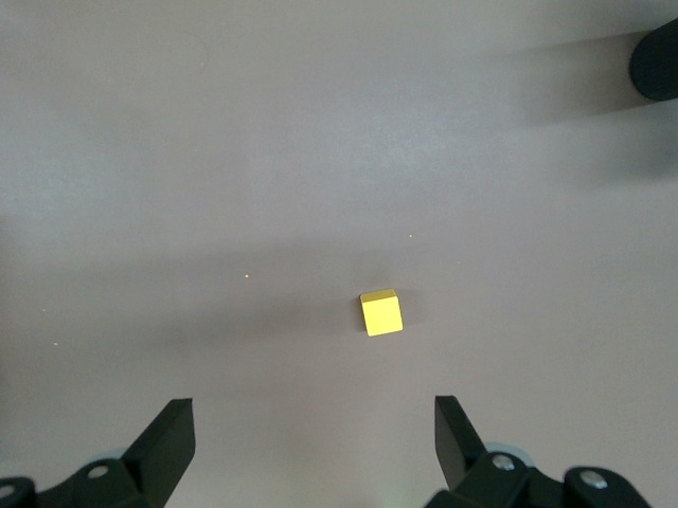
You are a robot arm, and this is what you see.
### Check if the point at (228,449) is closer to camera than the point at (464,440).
No

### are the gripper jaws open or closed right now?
open

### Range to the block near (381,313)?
56.5 cm

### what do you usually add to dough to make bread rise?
yeast

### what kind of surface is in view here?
a smooth, plain grey surface

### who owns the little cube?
Can't tell who owns it from a photo.

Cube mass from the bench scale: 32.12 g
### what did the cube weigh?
32.12 g

